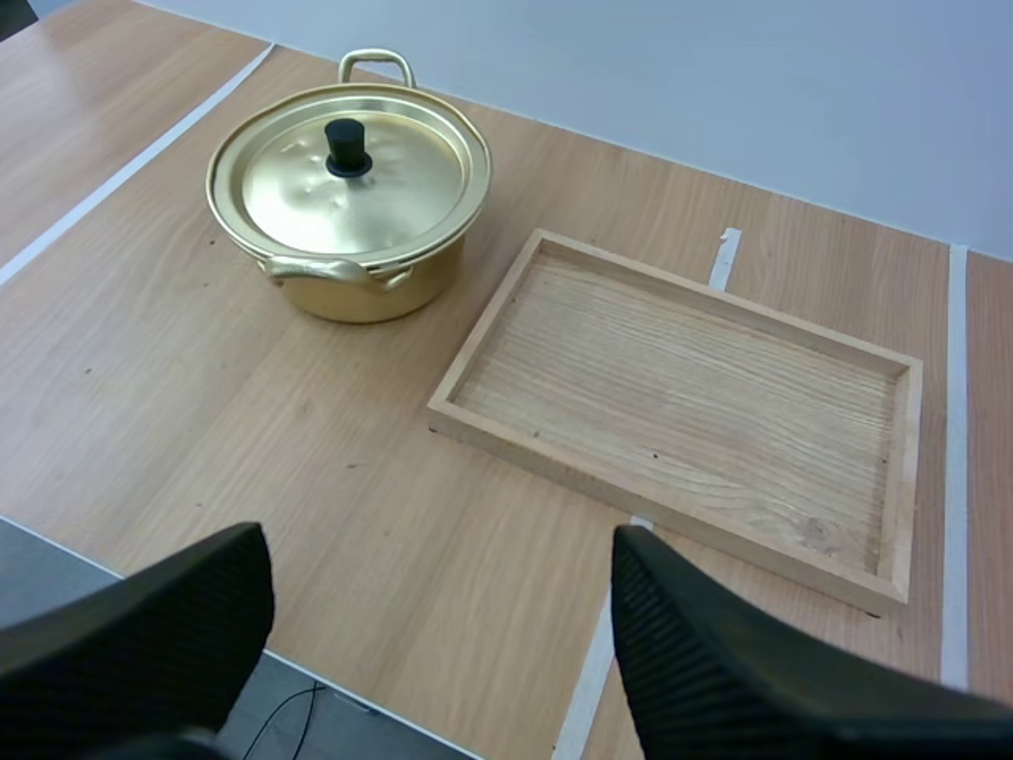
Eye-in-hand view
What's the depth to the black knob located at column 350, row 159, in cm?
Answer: 35.4 centimeters or so.
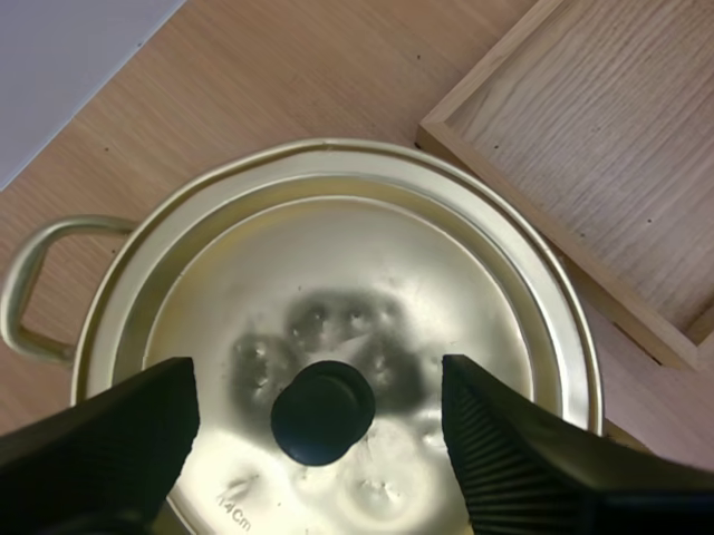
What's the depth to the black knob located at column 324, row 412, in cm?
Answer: 11.2 centimeters or so.
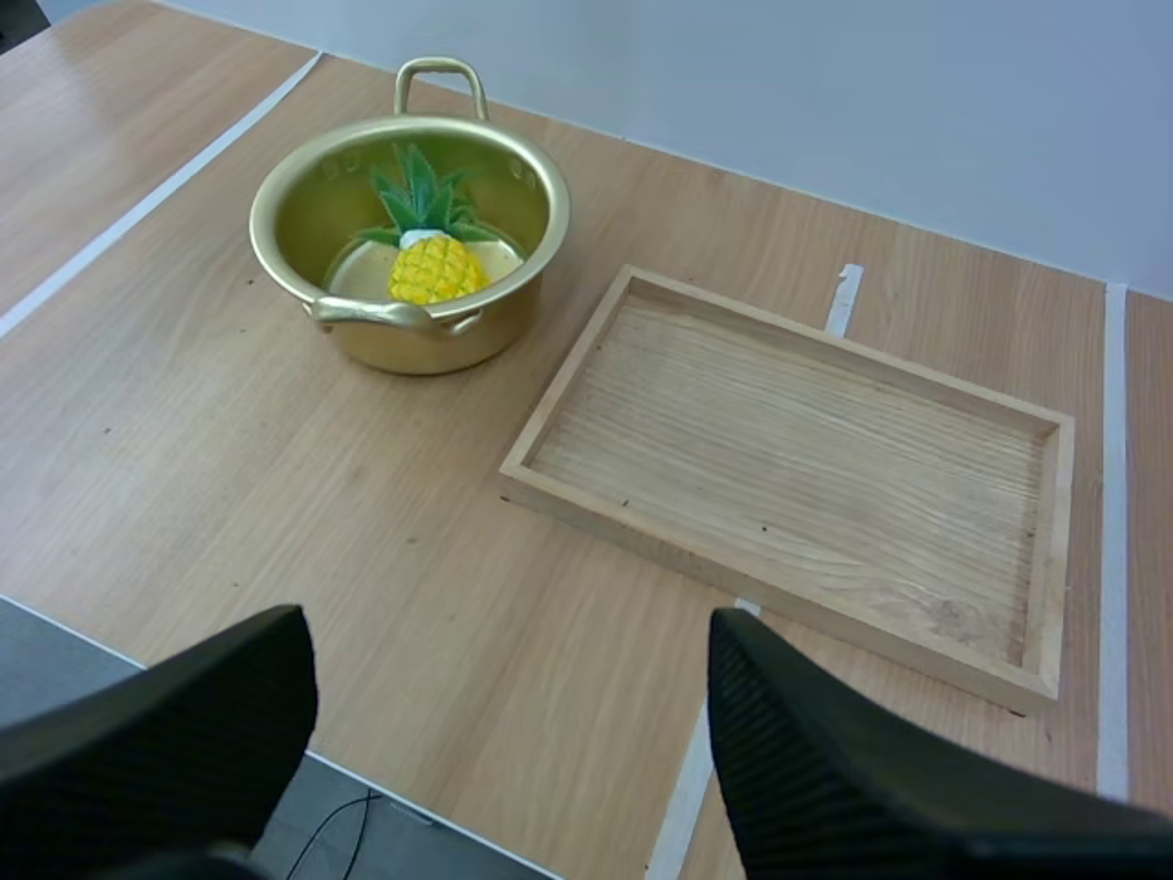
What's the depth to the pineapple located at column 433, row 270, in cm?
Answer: 36.4 centimeters or so.
